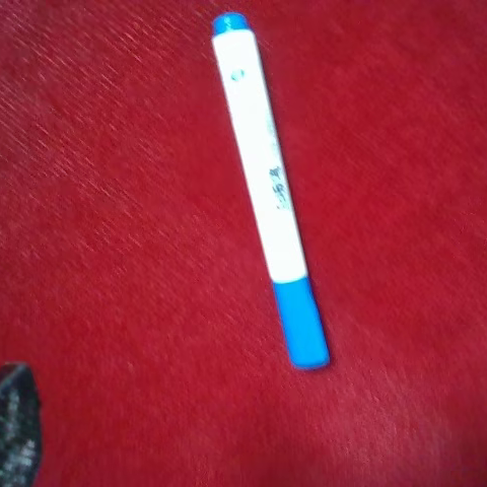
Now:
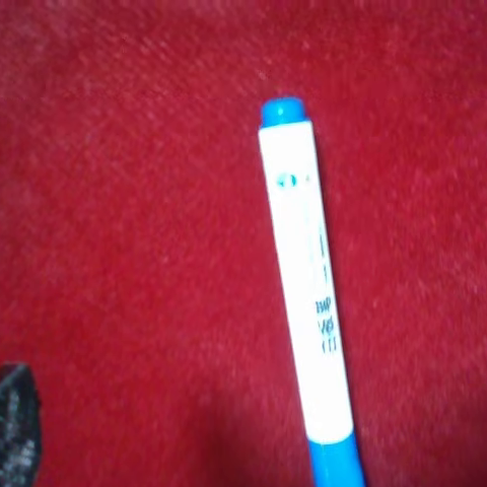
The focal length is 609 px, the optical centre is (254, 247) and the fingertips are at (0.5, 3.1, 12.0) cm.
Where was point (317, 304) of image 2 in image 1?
[270, 171]
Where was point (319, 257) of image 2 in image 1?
[268, 135]
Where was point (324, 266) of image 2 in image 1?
[272, 143]
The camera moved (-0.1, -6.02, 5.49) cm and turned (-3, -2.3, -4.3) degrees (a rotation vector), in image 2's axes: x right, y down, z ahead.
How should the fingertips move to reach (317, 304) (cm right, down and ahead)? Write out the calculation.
Match in image 1: (270, 171)
Lens distortion: small
With the camera's turn undone = (270, 171) rotated by (3, 2.3, 4.3) degrees = (302, 141)
Parallax in y = 141 − 304 = -163 px
Pixels from centre = 141 − 247 = -106 px
Depth = (focal length × move down − pixels from centre × move ahead) ÷ parallax = (609 × (-6.02) − (-106) × 5.49) ÷ (-163) = (-3666.18 − (-581.94)) ÷ (-163) = -3084.24 ÷ (-163) = 18.9 cm
Right of the camera = (x − centre x) × depth ÷ focal length = (317 − 254) × 18.9 ÷ 609 = 2.0 cm
Down from the camera = (y − centre y) × depth ÷ focal length = (304 − 247) × 18.9 ÷ 609 = 1.8 cm
From the fingertips = (right, down, depth) − fingertips = (2.0, 1.8, 18.9) − (0.5, 3.1, 12.0) = (1.5, -1.3, 6.9) cm
Between the fingers? no
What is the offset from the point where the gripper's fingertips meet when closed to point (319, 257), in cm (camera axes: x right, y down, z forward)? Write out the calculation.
Match in image 1: (268, 135)
Lens distortion: small
With the camera's turn undone = (268, 135) rotated by (3, 2.3, 4.3) degrees = (302, 104)
Parallax in y = 104 − 257 = -153 px
Pixels from centre = 104 − 247 = -143 px
Depth = (focal length × move down − pixels from centre × move ahead) ÷ parallax = (609 × (-6.02) − (-143) × 5.49) ÷ (-153) = (-3666.18 − (-785.07)) ÷ (-153) = -2881.11 ÷ (-153) = 18.8 cm
Right of the camera = (x − centre x) × depth ÷ focal length = (319 − 254) × 18.8 ÷ 609 = 2.0 cm
Down from the camera = (y − centre y) × depth ÷ focal length = (257 − 247) × 18.8 ÷ 609 = 0.3 cm
From the fingertips = (right, down, depth) − fingertips = (2.0, 0.3, 18.8) − (0.5, 3.1, 12.0) = (1.5, -2.8, 6.8) cm
Between the fingers? no
